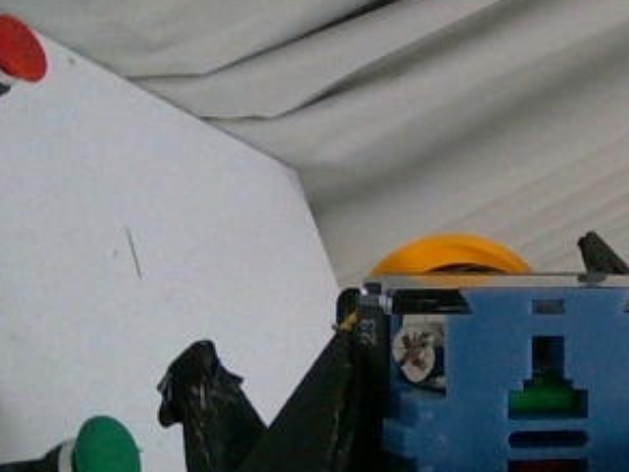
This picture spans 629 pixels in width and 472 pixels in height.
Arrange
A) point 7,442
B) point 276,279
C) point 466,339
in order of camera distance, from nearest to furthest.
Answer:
1. point 466,339
2. point 7,442
3. point 276,279

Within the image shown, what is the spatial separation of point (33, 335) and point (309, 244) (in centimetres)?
45.8

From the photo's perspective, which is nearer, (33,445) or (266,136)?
(33,445)

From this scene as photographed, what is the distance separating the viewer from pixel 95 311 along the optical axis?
0.549 m

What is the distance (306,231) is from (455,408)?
0.852 m

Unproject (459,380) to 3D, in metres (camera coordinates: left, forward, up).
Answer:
(-0.014, 0.083, -0.014)

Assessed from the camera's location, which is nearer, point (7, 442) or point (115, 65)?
point (7, 442)

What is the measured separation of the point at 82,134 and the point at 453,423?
56.9 centimetres

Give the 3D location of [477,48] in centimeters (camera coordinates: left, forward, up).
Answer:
(-14.8, 76.2, 17.1)

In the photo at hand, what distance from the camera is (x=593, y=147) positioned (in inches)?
37.68

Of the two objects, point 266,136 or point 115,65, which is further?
point 266,136

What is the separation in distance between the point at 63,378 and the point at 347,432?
17.46 inches

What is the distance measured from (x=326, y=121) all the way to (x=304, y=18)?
0.185 metres

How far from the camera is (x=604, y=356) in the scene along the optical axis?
0.268 ft

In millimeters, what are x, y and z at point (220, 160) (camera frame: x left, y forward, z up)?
(84, 807, 71)

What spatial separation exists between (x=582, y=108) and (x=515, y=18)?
0.742 feet

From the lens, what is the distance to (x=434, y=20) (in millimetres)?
699

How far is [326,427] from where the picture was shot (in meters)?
0.081

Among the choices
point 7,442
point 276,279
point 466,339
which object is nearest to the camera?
point 466,339

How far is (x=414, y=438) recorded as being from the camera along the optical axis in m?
0.083

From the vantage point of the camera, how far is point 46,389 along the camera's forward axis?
0.483 m

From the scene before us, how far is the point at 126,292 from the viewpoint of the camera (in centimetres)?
58.9

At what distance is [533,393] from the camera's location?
83 mm
